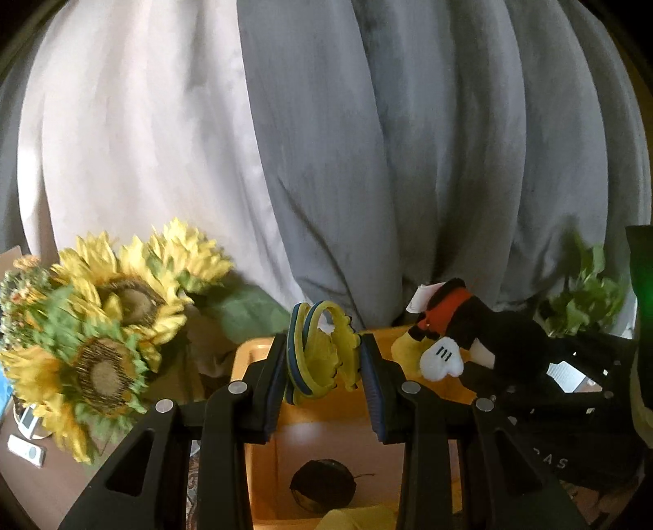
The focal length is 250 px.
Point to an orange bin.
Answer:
(253, 355)

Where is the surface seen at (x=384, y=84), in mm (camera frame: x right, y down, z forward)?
(65, -205, 204)

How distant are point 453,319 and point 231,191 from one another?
253mm

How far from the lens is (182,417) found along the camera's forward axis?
0.207 ft

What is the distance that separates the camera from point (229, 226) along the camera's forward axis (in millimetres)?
263

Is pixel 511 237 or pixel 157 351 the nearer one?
pixel 157 351

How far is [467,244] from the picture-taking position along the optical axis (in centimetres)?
26.3

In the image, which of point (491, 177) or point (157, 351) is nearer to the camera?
point (157, 351)

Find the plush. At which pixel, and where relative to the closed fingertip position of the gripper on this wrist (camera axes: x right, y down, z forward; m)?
(469,330), offset (0.092, -0.001, 0.005)

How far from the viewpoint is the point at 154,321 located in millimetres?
142

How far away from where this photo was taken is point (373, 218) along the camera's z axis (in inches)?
10.10

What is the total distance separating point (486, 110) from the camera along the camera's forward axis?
19.2 cm

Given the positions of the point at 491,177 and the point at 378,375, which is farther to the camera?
the point at 491,177

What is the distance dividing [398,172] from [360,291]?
0.505ft

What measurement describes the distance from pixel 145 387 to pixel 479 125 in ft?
1.26

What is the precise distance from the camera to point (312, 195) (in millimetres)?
273

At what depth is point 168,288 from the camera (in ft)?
0.53

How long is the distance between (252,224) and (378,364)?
251mm

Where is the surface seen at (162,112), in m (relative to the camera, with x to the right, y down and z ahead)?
(-0.178, -0.181, 0.189)
